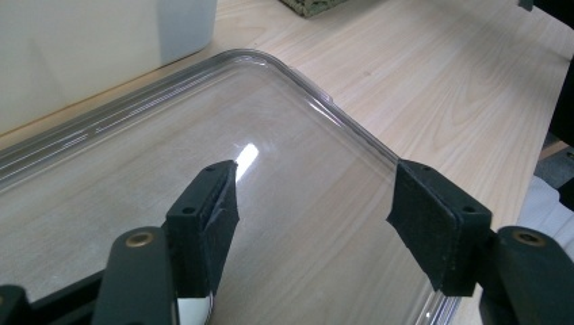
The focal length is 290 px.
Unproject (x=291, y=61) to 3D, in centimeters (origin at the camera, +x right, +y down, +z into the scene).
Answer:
(0.3, -7.9, 23.0)

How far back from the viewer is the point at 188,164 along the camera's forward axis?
0.522 ft

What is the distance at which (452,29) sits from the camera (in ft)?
1.082

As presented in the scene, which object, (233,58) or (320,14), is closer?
(233,58)

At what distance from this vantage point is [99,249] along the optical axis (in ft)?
0.417

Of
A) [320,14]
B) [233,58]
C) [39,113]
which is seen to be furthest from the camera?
[320,14]

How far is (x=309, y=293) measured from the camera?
0.139m

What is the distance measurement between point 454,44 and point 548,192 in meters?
0.207

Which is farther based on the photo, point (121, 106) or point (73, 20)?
point (121, 106)

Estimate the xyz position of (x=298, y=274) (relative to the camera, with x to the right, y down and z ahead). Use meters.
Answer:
(0.005, 0.054, 0.143)

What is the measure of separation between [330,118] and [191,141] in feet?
0.311

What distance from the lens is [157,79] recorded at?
18.6cm

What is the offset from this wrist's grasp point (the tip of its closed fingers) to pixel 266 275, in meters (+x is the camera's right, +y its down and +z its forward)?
(-0.020, 0.046, 0.025)

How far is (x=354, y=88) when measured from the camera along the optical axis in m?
0.231

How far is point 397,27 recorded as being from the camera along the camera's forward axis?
30.0 cm

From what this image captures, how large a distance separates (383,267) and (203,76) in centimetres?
16.0

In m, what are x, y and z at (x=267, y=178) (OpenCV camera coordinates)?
(-0.011, 0.009, 0.167)

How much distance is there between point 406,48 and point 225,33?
17.3 cm

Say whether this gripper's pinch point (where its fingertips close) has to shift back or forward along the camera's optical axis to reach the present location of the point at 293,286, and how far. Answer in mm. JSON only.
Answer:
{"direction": "forward", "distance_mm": 26}

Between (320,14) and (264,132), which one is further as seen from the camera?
(320,14)

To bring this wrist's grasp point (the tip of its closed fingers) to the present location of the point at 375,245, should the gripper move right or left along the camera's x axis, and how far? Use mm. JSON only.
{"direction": "right", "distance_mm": 39}

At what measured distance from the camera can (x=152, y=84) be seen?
17.9 centimetres

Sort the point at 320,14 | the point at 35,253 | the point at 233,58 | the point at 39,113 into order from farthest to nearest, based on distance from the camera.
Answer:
1. the point at 320,14
2. the point at 233,58
3. the point at 39,113
4. the point at 35,253

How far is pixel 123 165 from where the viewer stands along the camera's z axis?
0.490 ft

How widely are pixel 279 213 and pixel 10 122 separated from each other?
0.449 feet

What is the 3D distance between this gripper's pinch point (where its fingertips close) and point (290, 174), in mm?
59

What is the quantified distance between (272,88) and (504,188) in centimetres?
18.4
